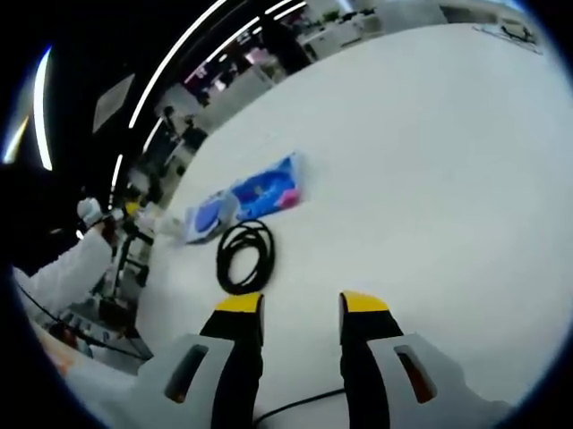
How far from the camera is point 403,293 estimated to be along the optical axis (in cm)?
13.1

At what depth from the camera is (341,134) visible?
29.1cm

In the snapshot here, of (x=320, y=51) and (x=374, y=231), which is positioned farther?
(x=320, y=51)

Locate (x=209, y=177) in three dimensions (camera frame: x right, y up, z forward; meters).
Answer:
(-0.294, 0.105, 0.582)

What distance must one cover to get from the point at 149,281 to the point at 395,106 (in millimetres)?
892

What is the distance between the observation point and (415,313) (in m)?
0.115

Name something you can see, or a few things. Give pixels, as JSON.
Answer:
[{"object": "thin black cord", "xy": [295, 404]}, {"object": "coiled black cable", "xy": [243, 256]}]

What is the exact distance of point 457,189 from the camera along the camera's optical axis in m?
0.140

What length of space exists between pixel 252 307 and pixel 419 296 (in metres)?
0.131

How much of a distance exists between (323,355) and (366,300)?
10.2 cm

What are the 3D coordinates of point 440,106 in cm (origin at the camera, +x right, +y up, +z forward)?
(21.8, 15.6, 19.5)

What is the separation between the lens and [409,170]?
7.34 inches

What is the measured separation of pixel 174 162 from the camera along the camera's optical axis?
404.2cm

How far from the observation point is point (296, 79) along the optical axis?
0.679 m

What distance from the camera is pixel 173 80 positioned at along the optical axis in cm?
314.4

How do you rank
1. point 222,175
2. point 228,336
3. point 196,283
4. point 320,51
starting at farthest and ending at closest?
point 320,51, point 222,175, point 196,283, point 228,336

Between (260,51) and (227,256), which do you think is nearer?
(227,256)

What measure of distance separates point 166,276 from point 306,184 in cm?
47.1
